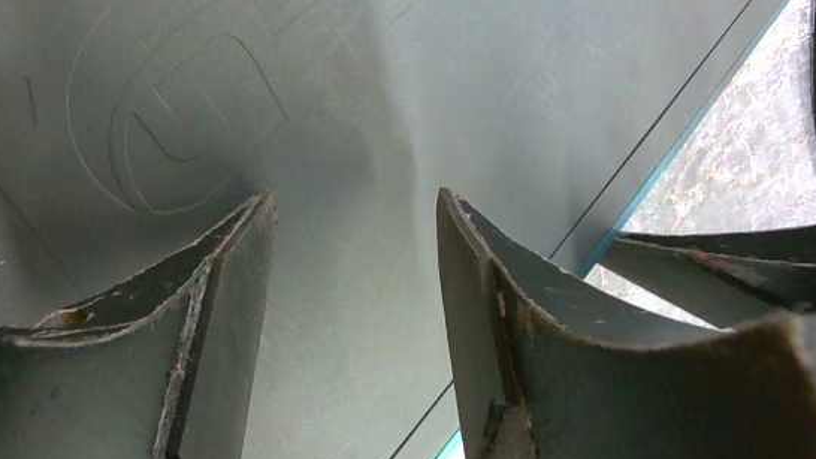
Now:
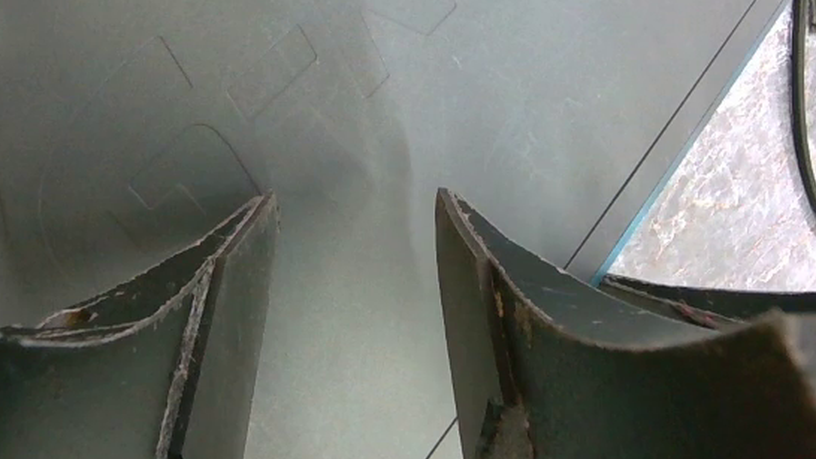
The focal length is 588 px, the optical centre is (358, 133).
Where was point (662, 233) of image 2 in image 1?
[679, 204]
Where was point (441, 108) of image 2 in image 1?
[463, 41]
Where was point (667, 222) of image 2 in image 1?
[684, 193]
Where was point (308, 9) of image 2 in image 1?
out of view
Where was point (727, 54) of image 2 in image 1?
[749, 15]
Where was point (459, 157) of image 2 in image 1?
[480, 93]
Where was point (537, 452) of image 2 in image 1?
on the gripper
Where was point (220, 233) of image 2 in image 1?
on the gripper
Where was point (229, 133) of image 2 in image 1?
[254, 46]
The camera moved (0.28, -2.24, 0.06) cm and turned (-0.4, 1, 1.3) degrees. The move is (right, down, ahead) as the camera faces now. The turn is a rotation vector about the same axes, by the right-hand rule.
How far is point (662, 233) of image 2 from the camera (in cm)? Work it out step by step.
Same point in image 1: (679, 204)
Lens distortion: small
With the camera's turn undone = (679, 204) rotated by (0.4, -1, -1.3) degrees = (667, 192)
Parallax in y = 192 - 233 = -41 px
Pixels from centre = 192 - 133 = 59 px
Depth = (focal length · move down - pixels from centre · move ahead) / parallax = (588 · (-2.24) - 59 · 0.06) / (-41) = (-1317.12 - 3.54) / (-41) = -1320.66 / (-41) = 32.2 cm
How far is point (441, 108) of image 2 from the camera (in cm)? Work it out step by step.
Same point in image 1: (463, 41)
Lens distortion: small
With the camera's turn undone = (463, 41) rotated by (0.4, -1, -1.3) degrees = (450, 35)
Parallax in y = 35 - 108 = -73 px
Pixels from centre = 35 - 133 = -98 px
Depth = (focal length · move down - pixels from centre · move ahead) / parallax = (588 · (-2.24) - (-98) · 0.06) / (-73) = (-1317.12 - (-5.88)) / (-73) = -1311.24 / (-73) = 18.0 cm
